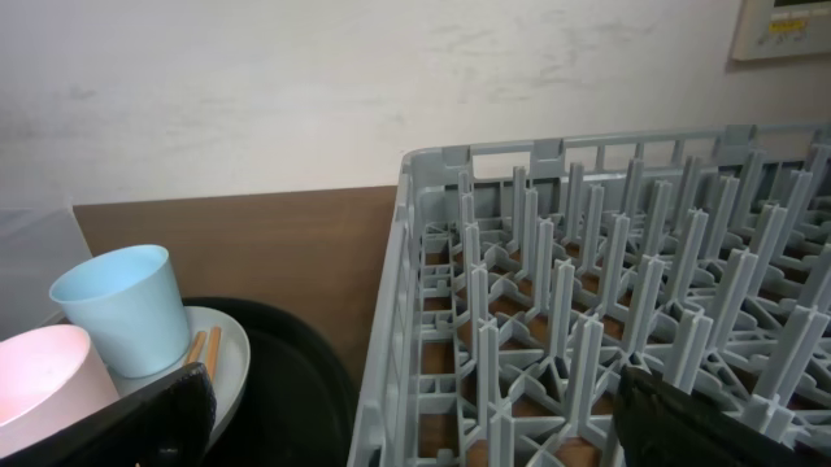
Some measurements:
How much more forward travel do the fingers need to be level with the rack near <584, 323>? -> 10.0 cm or so.
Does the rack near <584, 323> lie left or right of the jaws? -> My answer: right.
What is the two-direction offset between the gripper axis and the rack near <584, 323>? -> The gripper should go 8.5 cm right and 5.7 cm down.
